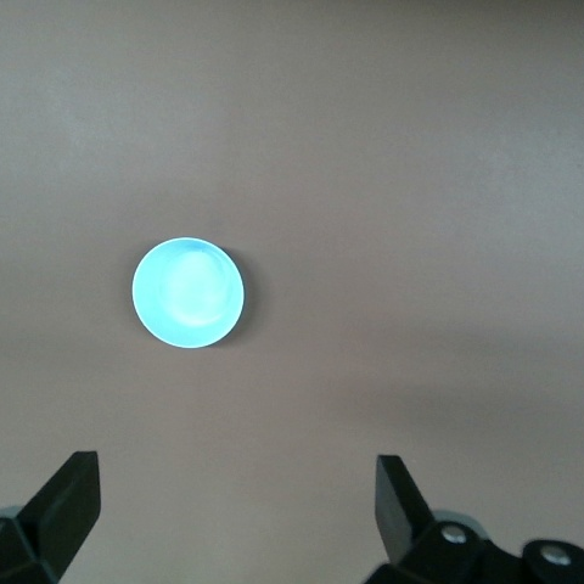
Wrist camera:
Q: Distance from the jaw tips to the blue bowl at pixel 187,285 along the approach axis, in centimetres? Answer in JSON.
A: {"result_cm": 38.1}
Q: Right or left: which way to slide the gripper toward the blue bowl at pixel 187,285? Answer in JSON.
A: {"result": "left"}
